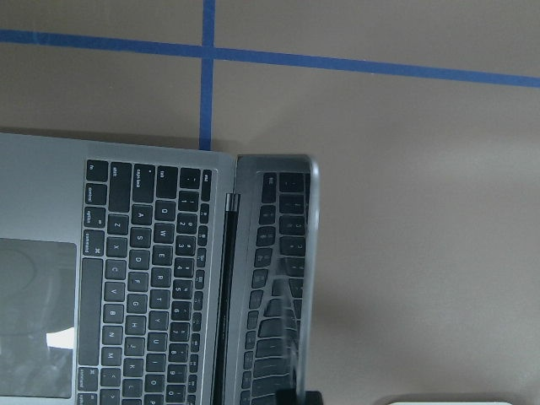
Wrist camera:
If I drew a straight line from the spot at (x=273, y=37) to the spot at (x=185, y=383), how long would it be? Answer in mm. Roughly 311 mm.
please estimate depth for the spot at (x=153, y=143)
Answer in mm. The spot at (x=153, y=143) sits about 329 mm away.
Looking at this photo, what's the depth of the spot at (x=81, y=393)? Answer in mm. About 335 mm from the camera.
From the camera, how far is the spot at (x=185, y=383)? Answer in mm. 346 mm, roughly.
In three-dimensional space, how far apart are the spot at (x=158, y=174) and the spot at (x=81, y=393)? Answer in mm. 200 mm
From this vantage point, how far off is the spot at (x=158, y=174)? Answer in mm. 324 mm, roughly.
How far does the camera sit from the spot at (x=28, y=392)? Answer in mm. Estimated at 330 mm.
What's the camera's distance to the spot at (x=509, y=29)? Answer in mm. 360 mm.
